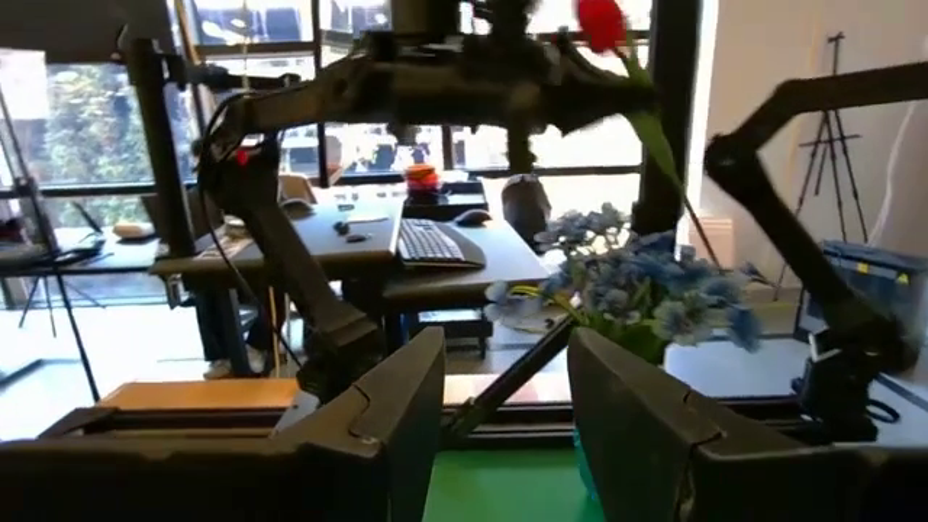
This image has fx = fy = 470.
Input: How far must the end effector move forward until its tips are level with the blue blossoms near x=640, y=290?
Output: ~23.3 cm
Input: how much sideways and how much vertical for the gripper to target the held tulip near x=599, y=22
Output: 8.5 cm right, 10.6 cm up
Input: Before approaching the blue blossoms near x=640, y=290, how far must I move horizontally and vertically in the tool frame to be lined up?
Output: 12.0 cm right, 8.4 cm down
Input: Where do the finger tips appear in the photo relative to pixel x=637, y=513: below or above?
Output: above
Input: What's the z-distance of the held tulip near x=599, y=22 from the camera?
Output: ~34.2 cm
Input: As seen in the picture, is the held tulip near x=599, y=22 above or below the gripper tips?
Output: above
